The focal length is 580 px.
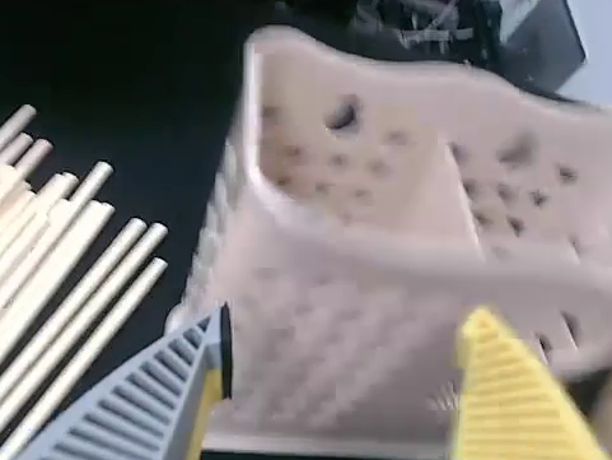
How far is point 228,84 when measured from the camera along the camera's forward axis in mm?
368

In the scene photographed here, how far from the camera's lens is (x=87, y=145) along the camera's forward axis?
1.023 feet

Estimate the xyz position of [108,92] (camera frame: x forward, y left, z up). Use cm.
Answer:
(33.4, 11.7, 8.1)

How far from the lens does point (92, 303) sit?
0.269 metres

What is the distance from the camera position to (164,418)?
3.60 inches

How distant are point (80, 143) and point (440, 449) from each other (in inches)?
9.60

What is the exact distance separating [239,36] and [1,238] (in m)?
0.210

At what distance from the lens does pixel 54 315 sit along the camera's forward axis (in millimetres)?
262

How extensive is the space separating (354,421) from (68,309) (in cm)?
13.9

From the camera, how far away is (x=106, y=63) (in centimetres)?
34.5

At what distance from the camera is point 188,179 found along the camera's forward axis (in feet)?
1.059

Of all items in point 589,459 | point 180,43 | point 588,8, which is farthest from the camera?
point 588,8

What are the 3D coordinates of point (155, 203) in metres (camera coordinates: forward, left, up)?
(0.308, 0.081, 0.014)

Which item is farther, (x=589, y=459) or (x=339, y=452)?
(x=339, y=452)

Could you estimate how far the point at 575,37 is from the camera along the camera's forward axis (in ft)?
4.248

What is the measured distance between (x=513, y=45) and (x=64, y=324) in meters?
1.525

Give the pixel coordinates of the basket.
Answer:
(439, 238)

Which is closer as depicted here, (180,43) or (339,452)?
(339,452)
